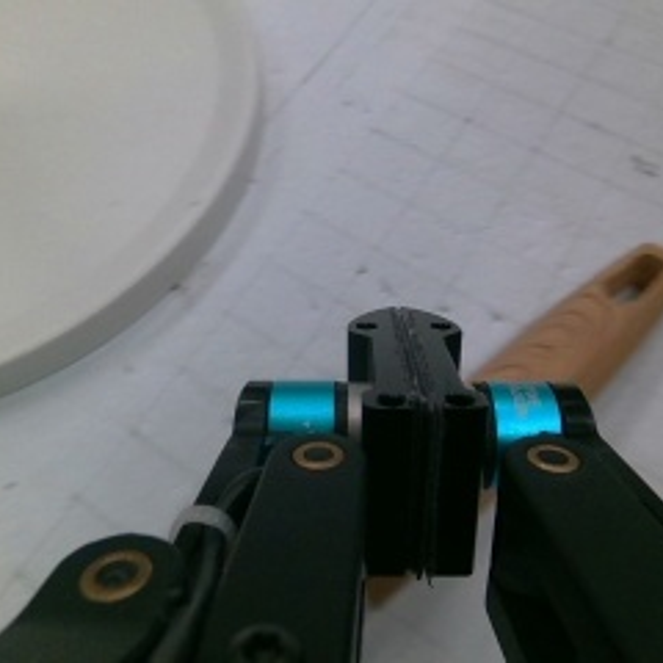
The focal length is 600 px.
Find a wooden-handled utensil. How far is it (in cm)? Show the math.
Position in the image: (584, 324)
Opposite edges: (559, 301), (622, 364)
Apparent span = √((622 - 559)² + (364 - 301)²) = 89 px
Actual span ≈ 2.2 cm
Distance from the camera = focal length · actual span / apparent span = 600 · 2.2 / 89 = 14.8 cm
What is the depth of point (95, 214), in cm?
16.7
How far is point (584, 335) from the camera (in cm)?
14.5
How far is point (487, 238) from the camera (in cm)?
17.3
